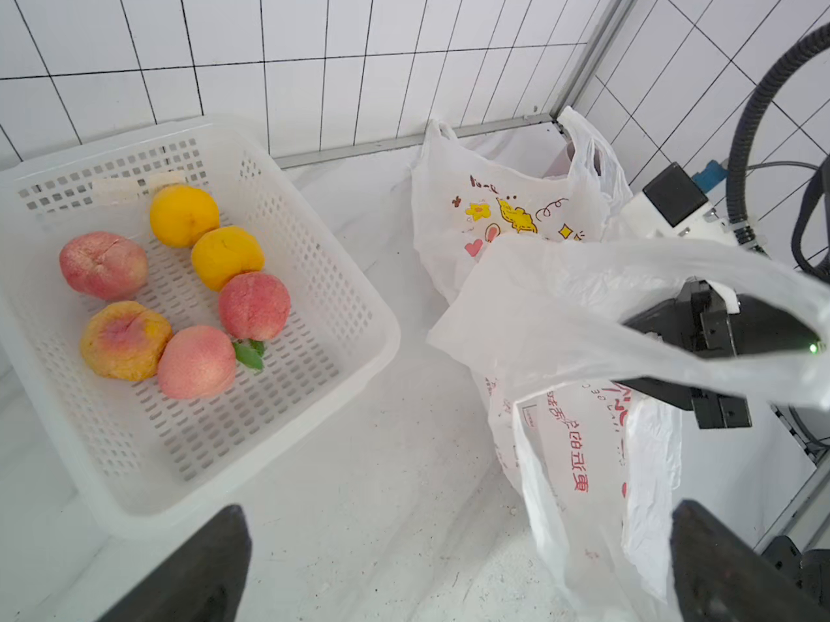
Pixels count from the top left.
the green leaf L/R of the jaws: Left.
the white perforated plastic basket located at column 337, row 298 L/R of the jaws: Left.
